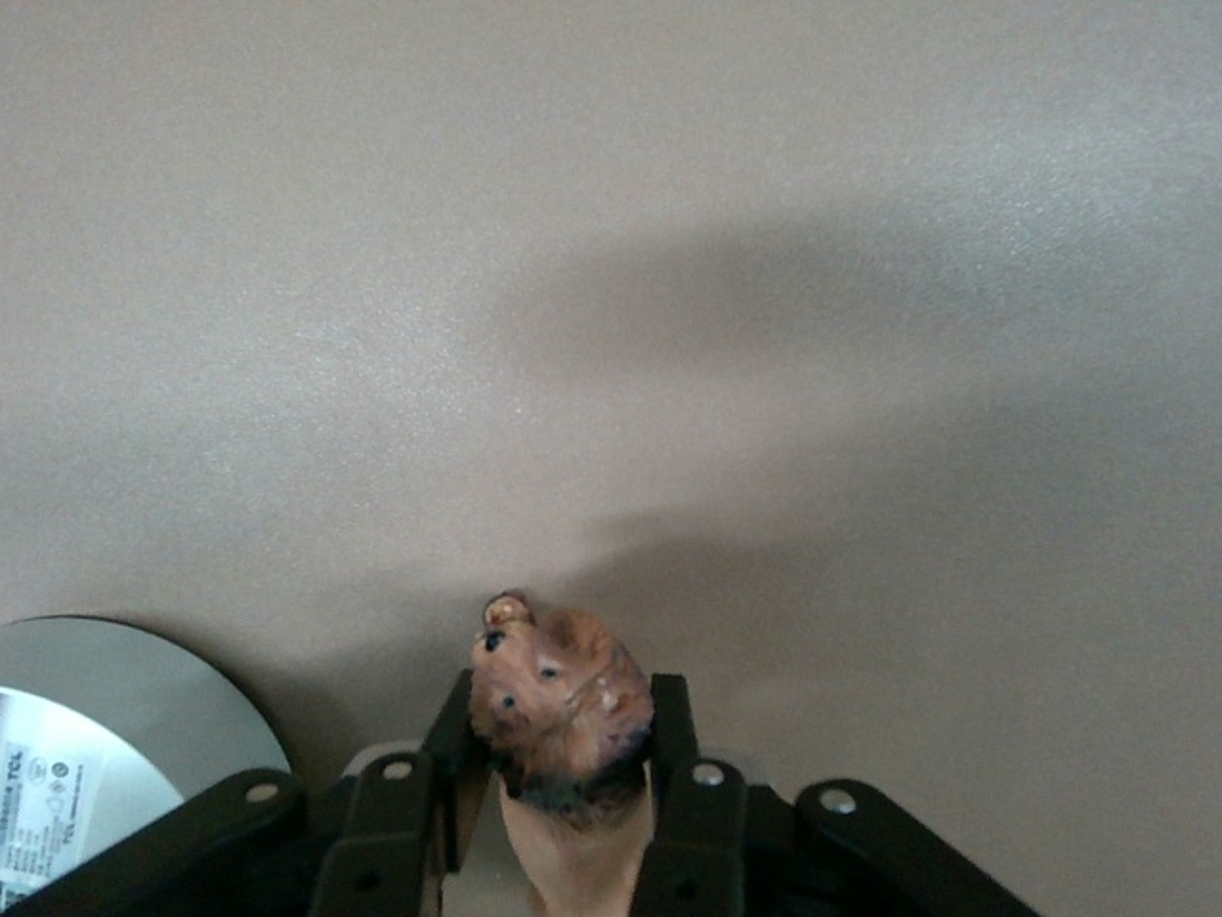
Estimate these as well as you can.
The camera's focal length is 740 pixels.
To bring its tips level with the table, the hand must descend 34 mm.
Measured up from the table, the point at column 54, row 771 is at 36 mm.
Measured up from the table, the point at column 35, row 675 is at 28 mm.
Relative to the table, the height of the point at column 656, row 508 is 0 mm.
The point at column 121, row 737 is 34 mm above the table.
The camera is 185 mm above the table.
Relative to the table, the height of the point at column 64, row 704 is 33 mm.
